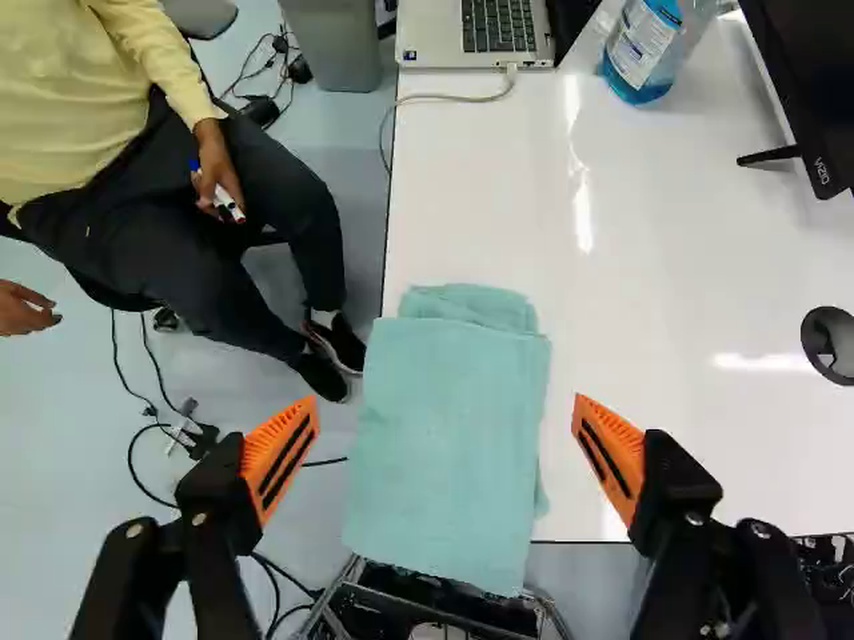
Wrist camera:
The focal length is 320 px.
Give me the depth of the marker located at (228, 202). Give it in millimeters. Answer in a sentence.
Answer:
The depth of the marker located at (228, 202) is 595 millimetres.
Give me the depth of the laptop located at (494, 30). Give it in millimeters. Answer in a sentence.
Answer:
The depth of the laptop located at (494, 30) is 450 millimetres.
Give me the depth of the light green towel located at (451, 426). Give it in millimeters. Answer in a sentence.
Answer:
The depth of the light green towel located at (451, 426) is 303 millimetres.
